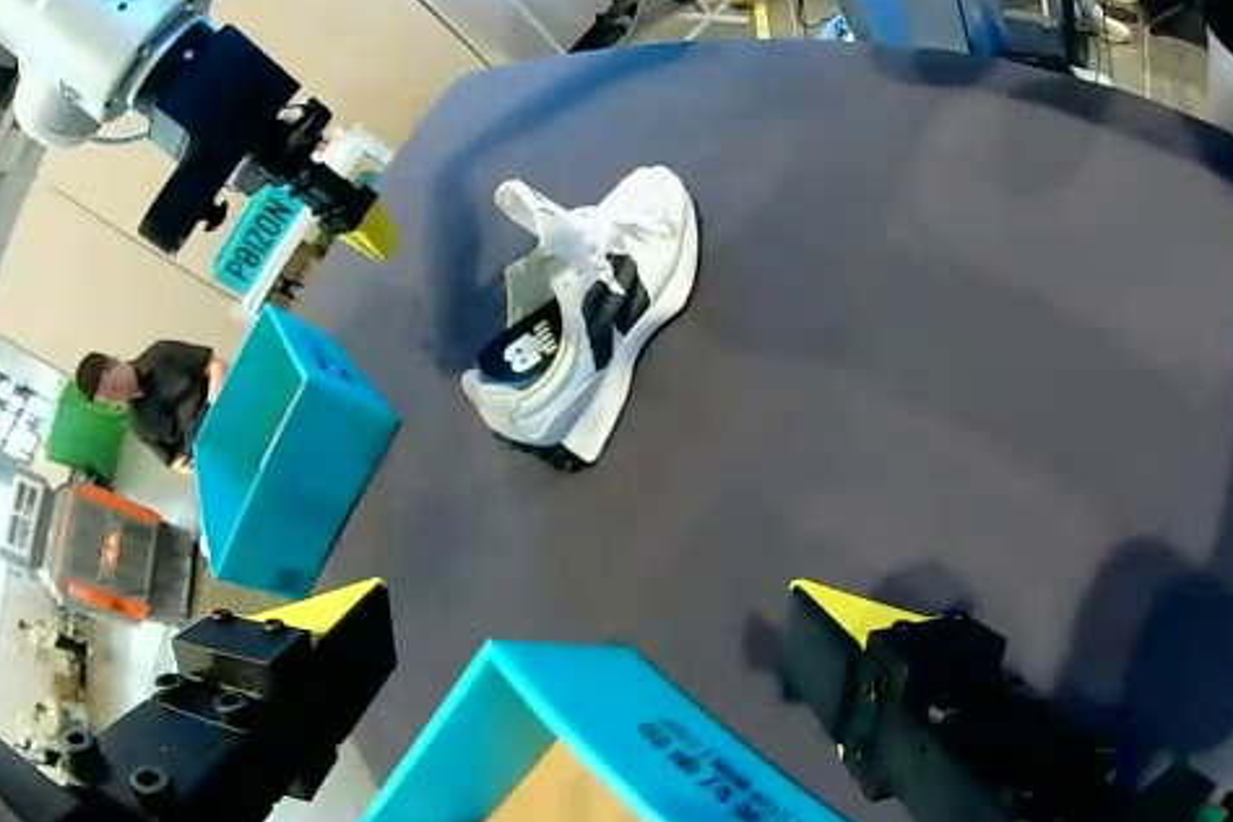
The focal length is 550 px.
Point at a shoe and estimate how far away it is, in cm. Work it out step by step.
Pixel: (609, 271)
Endpoints: (553, 462), (602, 201)
Apparent span = sqrt((602 - 553)^2 + (462 - 201)^2) = 266 px
Real span ≈ 22.3 cm
Distance = focal length * real span / apparent span = 550 * 22.3 / 266 = 46.1 cm
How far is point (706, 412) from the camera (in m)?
0.421
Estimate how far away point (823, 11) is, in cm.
167.2
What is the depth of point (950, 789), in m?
0.041
